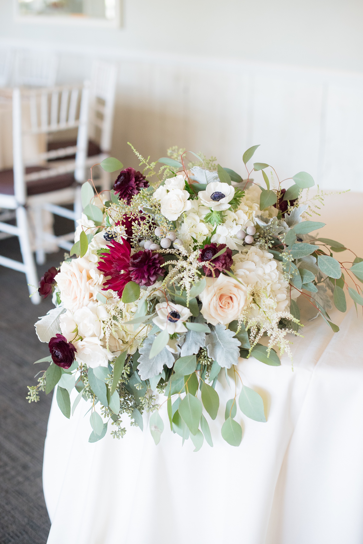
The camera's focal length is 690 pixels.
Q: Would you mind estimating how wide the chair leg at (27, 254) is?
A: 0.04 m
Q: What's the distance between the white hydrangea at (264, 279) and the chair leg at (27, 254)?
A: 1.57 m
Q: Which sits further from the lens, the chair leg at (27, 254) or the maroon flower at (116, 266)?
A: the chair leg
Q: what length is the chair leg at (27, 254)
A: 0.39 m
